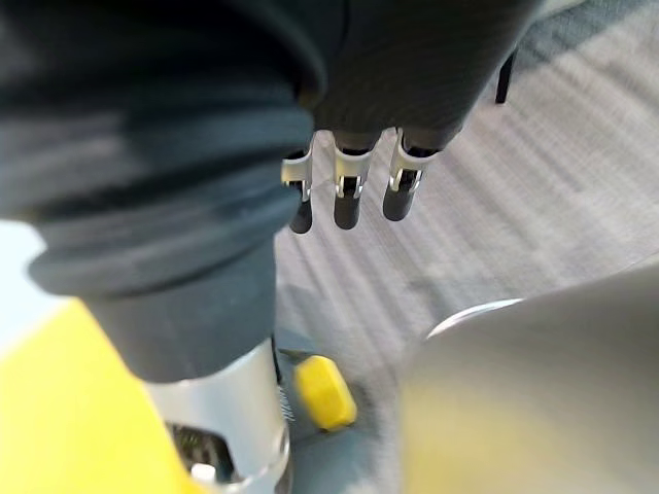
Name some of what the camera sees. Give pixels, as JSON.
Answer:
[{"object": "yellow pedal", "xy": [324, 391]}]

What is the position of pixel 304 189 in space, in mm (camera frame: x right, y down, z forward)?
(-7, -29, 130)

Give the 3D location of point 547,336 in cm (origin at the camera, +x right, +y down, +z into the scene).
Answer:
(11.0, 3.7, 15.1)

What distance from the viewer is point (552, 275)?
52.4 centimetres

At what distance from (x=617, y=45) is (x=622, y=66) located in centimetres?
5.4

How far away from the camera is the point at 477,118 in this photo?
664mm

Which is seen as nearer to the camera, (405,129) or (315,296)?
(405,129)

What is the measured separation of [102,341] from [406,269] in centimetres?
50.4

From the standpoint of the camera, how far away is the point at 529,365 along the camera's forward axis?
5.82 inches

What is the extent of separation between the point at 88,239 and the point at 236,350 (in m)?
0.033

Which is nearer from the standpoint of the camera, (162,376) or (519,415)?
(162,376)

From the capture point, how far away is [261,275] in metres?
0.064

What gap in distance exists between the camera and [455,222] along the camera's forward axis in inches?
24.08

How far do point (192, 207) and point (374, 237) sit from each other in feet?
2.077

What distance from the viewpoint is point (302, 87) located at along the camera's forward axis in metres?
0.054

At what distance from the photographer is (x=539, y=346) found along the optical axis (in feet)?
0.492

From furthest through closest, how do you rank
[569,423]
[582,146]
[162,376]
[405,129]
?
[582,146] → [569,423] → [405,129] → [162,376]

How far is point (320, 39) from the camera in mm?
48
